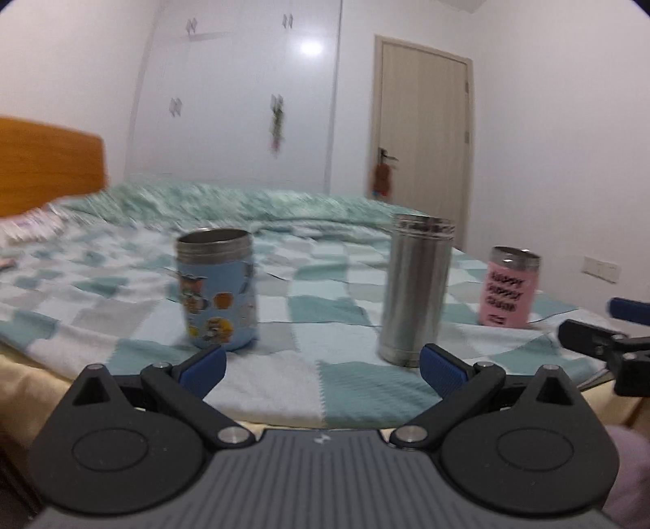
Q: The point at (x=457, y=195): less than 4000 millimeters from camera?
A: Yes
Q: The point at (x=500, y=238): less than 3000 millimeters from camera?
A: Yes
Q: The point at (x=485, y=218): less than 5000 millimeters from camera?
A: Yes
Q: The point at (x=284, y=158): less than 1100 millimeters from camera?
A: No
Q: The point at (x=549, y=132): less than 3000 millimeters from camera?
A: Yes
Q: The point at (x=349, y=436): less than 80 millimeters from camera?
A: Yes
